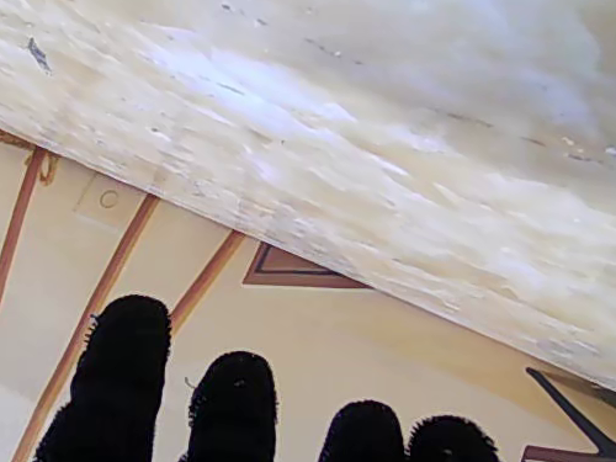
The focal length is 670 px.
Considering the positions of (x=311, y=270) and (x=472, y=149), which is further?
(x=311, y=270)

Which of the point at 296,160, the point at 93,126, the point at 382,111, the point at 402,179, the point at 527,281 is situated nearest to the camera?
the point at 382,111

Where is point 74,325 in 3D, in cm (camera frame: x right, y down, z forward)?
(-17.3, 7.0, 47.6)

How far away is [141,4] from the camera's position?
7.12 inches

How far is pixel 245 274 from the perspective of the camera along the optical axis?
48.6cm

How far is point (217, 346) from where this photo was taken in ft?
1.553

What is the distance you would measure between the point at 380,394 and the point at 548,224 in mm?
276

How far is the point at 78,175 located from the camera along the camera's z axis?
509 millimetres

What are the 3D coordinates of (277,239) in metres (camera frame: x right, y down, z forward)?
(-0.022, 0.006, 0.445)

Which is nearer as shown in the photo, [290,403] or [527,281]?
[527,281]

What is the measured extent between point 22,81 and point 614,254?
26.0 cm

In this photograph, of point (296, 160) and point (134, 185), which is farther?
point (134, 185)

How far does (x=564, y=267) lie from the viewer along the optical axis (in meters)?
0.261

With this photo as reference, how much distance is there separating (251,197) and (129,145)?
0.073m

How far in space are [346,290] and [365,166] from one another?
256mm

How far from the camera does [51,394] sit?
18.09 inches

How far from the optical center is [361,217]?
309mm

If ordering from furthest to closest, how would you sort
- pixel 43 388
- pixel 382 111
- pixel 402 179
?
pixel 43 388 → pixel 402 179 → pixel 382 111

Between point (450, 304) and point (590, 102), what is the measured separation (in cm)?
28.1

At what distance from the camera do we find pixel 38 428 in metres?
0.452

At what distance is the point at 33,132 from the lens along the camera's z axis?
0.444 meters

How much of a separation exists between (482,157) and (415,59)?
48mm

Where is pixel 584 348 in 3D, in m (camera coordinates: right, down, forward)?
(0.138, 0.062, 0.379)
